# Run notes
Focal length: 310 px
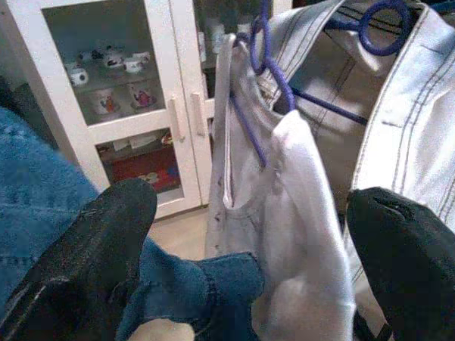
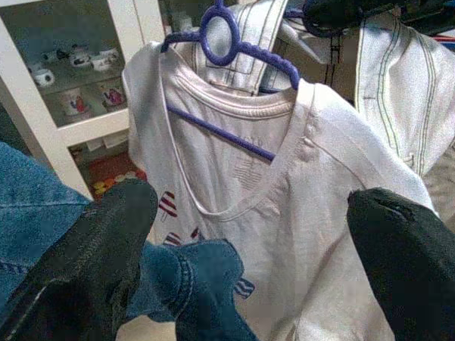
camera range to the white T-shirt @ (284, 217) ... 11 inches
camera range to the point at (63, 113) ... 35 inches
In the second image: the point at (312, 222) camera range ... 11 inches
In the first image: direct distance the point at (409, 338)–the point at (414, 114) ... 6 inches
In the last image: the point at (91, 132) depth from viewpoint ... 36 inches
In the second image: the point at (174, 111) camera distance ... 13 inches
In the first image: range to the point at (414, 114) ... 8 inches
